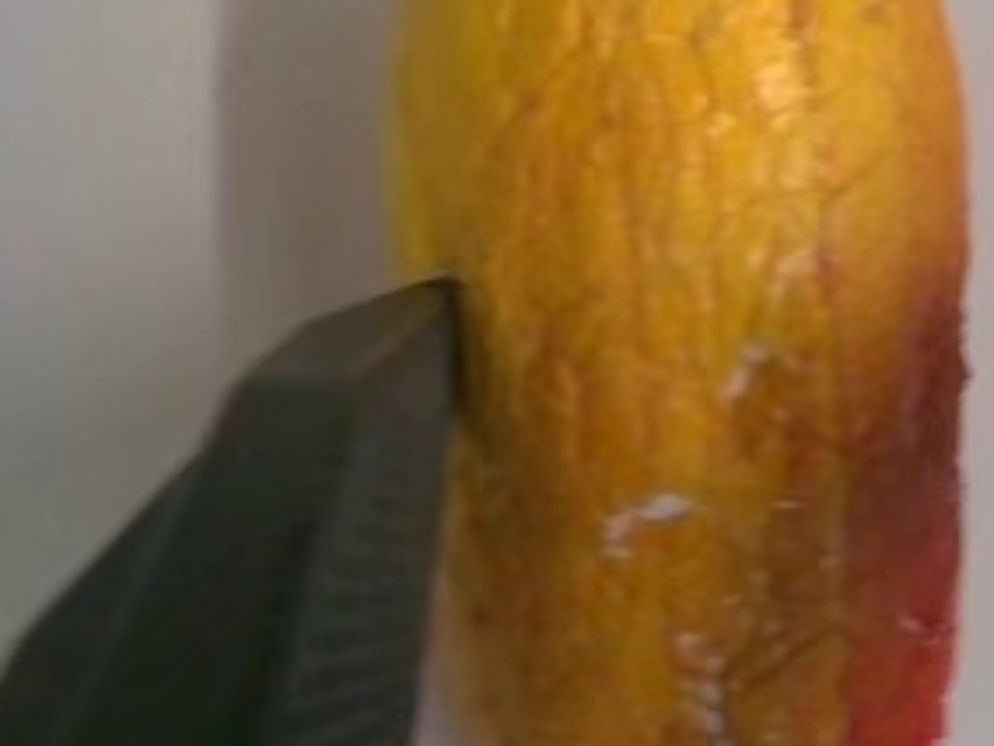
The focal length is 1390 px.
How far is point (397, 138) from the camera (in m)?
0.099
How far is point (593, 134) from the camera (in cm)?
8.6
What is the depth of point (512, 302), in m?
0.087
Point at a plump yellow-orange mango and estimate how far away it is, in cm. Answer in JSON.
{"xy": [680, 162], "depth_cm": 8.5}
